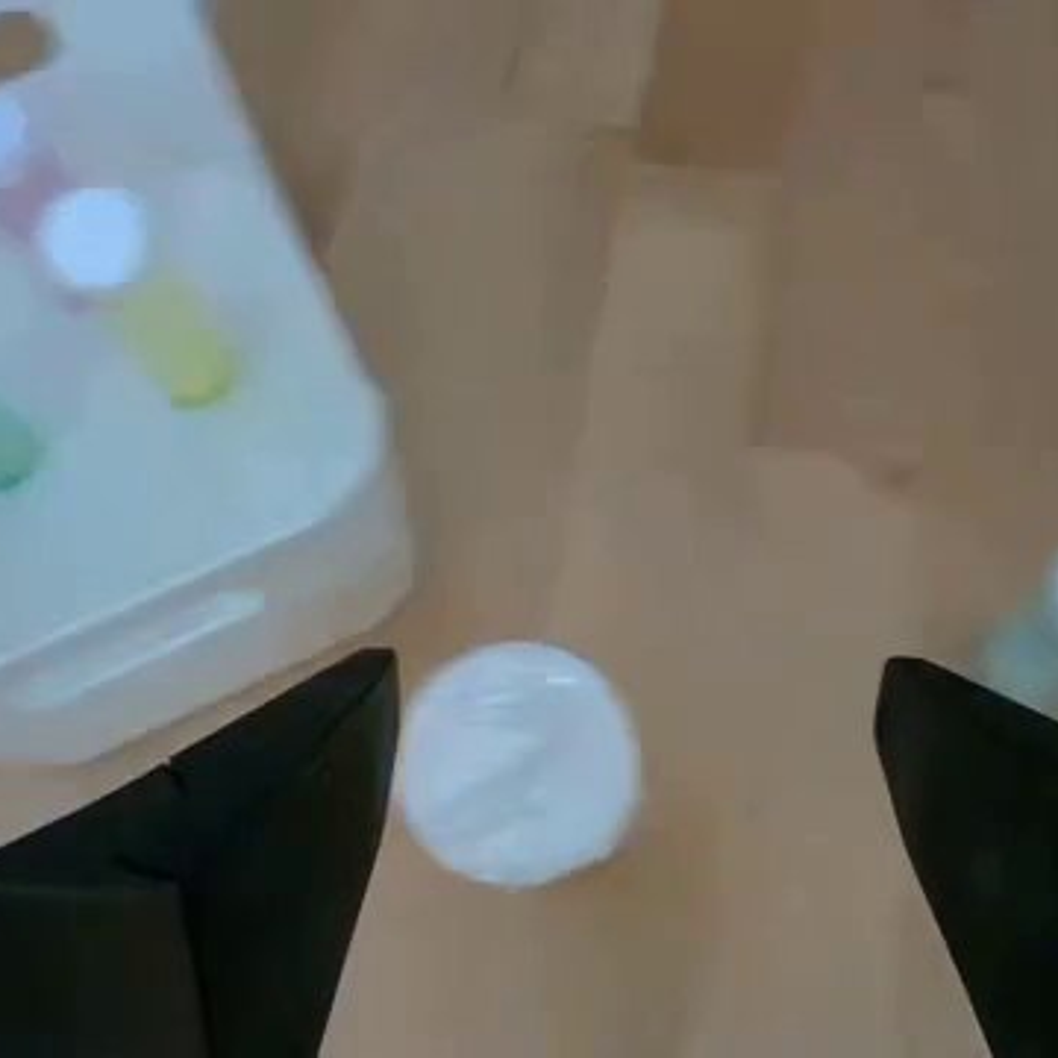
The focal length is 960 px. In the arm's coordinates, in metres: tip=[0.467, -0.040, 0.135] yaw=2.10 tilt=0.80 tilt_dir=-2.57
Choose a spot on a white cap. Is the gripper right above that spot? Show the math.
White cap: at (521, 768)
Where the gripper would land: (630, 814)
Error right in the picture ≈ -0.019 m
Error up in the picture ≈ 0.009 m
Picture right, in the arm's axes = (cos(yaw), sin(yaw)) = (cos(2.10), sin(2.10)) = (-0.505, 0.863)
Picture up, in the arm's axes = (-sin(yaw), cos(yaw)) = (-0.863, -0.505)
Move = error right * picture right + error up * picture up = -0.019 * (-0.505, 0.863) + 0.009 * (-0.863, -0.505) = (0.002, -0.021) m
Goal = tip + move = (0.467, -0.040) + (0.002, -0.021) = (0.469, -0.061) m
Length of the move = sqrt(0.002^2 + (-0.021)^2) = 0.021 m
Lined up (within 0.02 m)? 0.021 >= 0.02, so no
